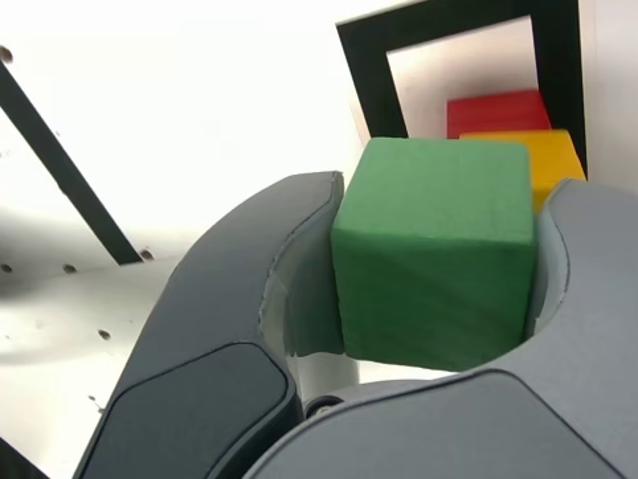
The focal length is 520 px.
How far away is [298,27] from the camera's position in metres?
0.226

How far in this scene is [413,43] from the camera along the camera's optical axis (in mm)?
221

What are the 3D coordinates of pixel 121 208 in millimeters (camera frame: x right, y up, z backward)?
(-119, 19, -316)

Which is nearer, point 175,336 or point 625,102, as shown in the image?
point 175,336

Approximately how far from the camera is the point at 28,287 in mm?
383

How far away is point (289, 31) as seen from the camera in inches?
8.99

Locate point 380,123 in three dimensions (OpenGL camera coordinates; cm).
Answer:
(3.0, 5.6, -24.8)

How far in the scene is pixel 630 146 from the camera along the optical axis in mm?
230

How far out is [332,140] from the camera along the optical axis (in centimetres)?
25.9

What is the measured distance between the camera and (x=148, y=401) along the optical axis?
0.070 metres

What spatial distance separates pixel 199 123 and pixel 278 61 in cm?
5.7

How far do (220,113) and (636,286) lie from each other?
22.4 cm

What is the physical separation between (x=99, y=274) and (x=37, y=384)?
0.184 meters

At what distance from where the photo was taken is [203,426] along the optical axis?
0.216ft

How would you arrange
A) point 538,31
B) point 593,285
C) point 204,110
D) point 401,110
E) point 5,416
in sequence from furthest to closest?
point 5,416, point 204,110, point 401,110, point 538,31, point 593,285

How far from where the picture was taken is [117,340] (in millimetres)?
405

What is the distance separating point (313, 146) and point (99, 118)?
0.378ft

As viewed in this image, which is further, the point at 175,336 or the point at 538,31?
the point at 538,31

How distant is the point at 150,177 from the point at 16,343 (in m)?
0.237

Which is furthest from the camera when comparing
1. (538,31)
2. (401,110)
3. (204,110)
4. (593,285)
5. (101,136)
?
(101,136)

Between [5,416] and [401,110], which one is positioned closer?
[401,110]

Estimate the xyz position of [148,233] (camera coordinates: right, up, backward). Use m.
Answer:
(-0.105, 0.004, -0.325)

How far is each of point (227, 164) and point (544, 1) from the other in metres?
0.171
